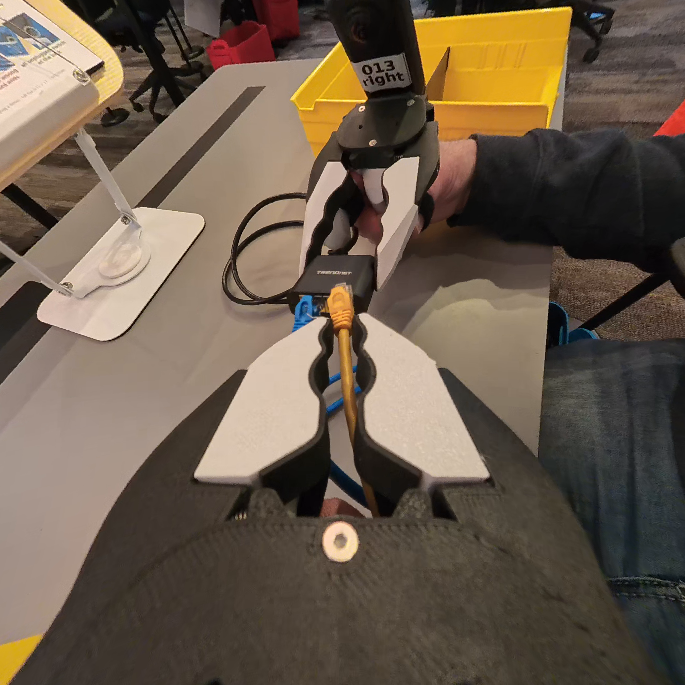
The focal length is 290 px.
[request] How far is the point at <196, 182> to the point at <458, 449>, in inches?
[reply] roughly 23.1 in
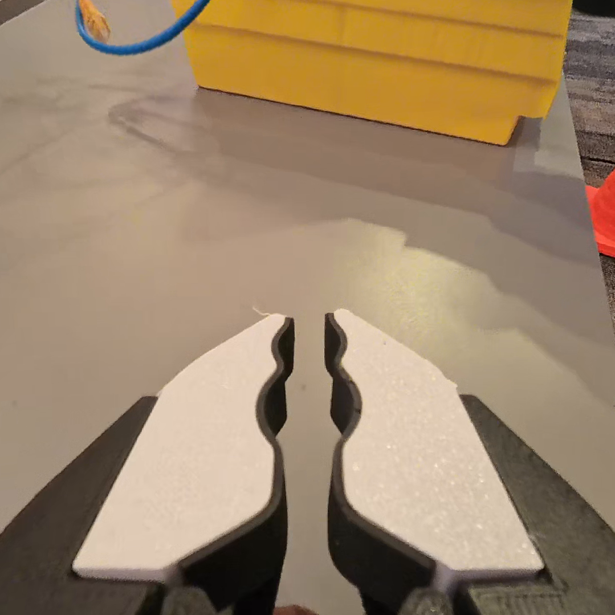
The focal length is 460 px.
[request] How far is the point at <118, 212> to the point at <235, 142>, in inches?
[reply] roughly 4.4 in
